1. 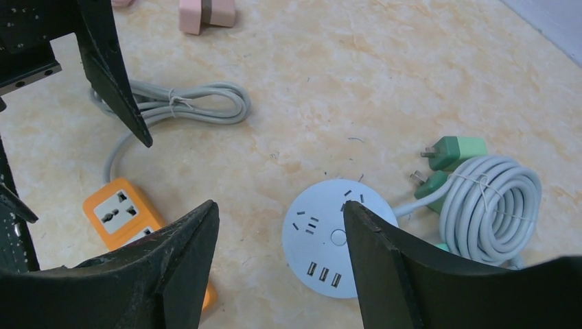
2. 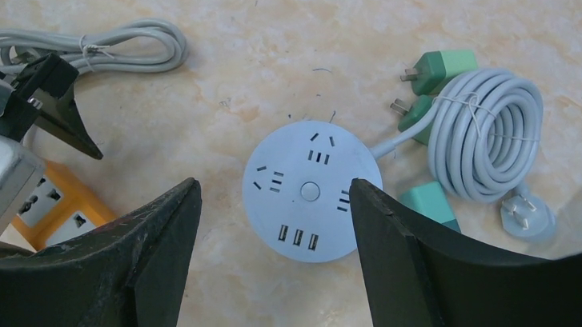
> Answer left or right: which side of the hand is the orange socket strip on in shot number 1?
Left.
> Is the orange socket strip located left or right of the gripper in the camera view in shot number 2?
Left.
